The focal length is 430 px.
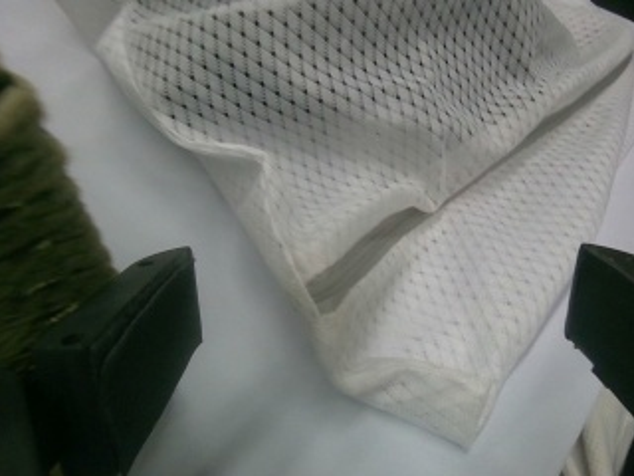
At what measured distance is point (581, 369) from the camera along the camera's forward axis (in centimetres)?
17.7

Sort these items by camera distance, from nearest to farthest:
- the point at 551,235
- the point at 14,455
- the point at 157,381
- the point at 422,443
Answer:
the point at 14,455, the point at 157,381, the point at 422,443, the point at 551,235

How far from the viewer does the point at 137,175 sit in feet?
0.714

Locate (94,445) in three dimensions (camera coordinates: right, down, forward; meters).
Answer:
(-0.032, 0.030, 0.063)

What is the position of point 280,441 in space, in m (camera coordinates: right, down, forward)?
(-0.013, 0.072, 0.152)

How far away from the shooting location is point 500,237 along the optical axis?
0.221 meters

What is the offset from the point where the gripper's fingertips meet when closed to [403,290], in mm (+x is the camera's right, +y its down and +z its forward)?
(23, 17, 82)

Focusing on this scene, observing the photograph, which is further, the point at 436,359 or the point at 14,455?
the point at 436,359

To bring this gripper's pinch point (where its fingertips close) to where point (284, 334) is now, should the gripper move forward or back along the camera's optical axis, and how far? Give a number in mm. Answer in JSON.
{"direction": "forward", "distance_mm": 66}

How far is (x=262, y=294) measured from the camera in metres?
0.188

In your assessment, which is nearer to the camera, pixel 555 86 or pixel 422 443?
pixel 422 443

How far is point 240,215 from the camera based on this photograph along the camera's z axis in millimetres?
206

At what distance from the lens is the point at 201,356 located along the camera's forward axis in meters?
0.168

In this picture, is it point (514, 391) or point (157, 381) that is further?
point (514, 391)

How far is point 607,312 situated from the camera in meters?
0.079

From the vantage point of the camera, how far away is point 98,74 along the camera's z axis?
26.0 centimetres

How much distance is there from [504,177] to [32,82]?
274mm

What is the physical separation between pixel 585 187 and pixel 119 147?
0.851ft

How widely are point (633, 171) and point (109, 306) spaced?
31.7cm

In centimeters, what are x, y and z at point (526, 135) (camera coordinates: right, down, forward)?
(12.4, -6.0, 24.6)

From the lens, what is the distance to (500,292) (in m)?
0.199

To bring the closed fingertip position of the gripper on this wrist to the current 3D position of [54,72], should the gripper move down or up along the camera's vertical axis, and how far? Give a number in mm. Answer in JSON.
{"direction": "up", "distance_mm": 103}

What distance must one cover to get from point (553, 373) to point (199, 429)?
0.470 ft

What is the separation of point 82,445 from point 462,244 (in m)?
0.189

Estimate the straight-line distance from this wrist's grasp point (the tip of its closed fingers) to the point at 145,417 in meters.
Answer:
0.064

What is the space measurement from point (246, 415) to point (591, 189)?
0.731ft

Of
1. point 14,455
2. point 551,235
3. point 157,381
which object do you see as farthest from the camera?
point 551,235
